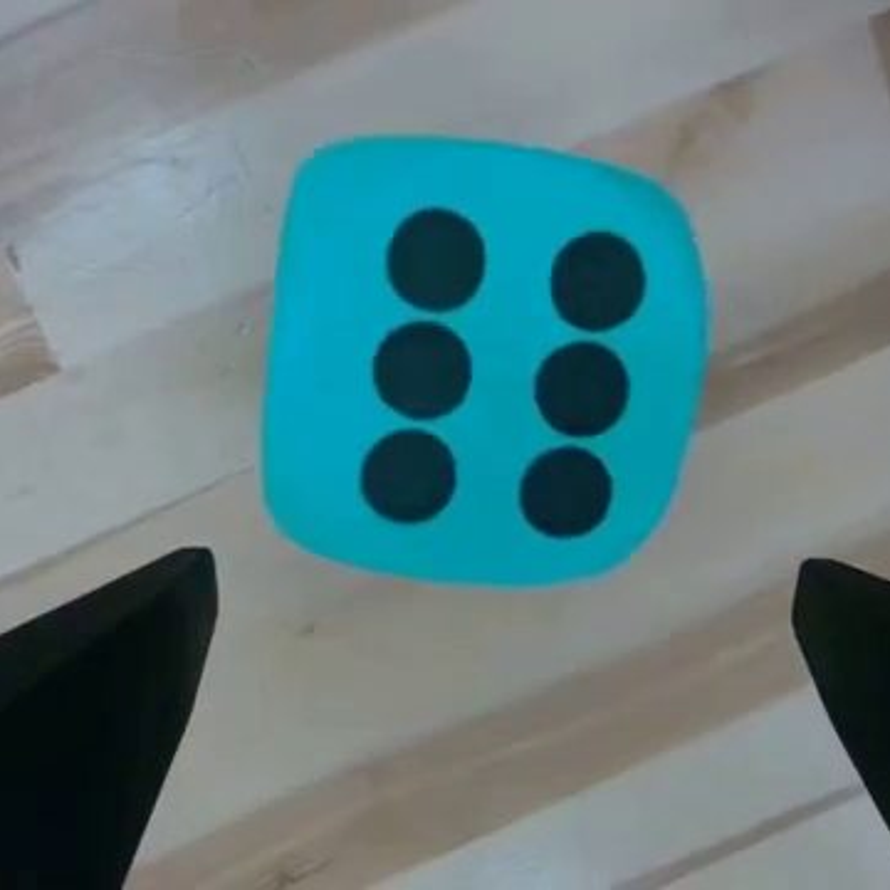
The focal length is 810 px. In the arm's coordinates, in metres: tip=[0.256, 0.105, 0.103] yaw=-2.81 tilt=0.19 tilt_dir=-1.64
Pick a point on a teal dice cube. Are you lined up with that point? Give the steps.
Teal dice cube: pixel (483, 359)
Where the gripper would land: (476, 513)
Error right in the picture ≈ 0.001 m
Error up in the picture ≈ 0.027 m
Picture right, in the arm's axes = (cos(yaw), sin(yaw)) = (cos(-2.81), sin(-2.81)) = (-0.946, -0.326)
Picture up, in the arm's axes = (-sin(yaw), cos(yaw)) = (0.326, -0.946)
Move = error right · picture right + error up · picture up = 0.001 · (-0.946, -0.326) + 0.027 · (0.326, -0.946) = (0.008, -0.026) m
Goal = tip + move = (0.256, 0.105) + (0.008, -0.026) = (0.264, 0.079) m
Length of the move = √(0.008² + (-0.026)²) = 0.027 m
Lined up (within 0.02 m)? 0.027 ≥ 0.02, so no
